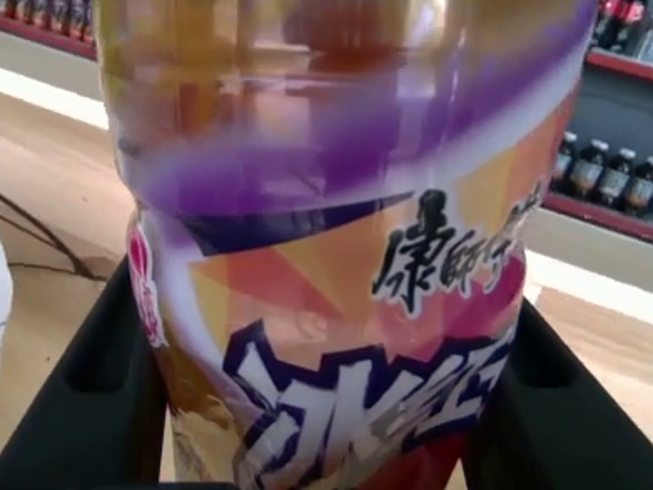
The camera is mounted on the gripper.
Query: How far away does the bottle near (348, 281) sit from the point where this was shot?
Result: It's roughly 2.6 in from the lens.
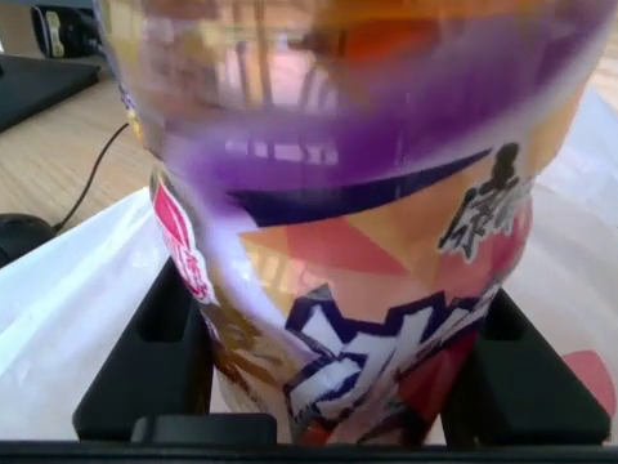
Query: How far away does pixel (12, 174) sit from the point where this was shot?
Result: It's roughly 11.0 in from the lens.
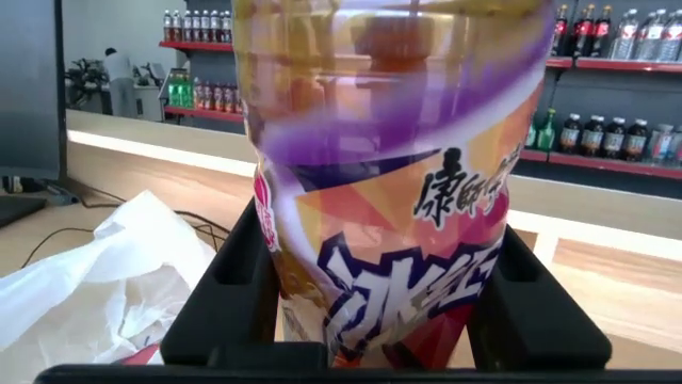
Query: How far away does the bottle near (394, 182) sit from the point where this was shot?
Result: It's roughly 2.5 in from the lens.
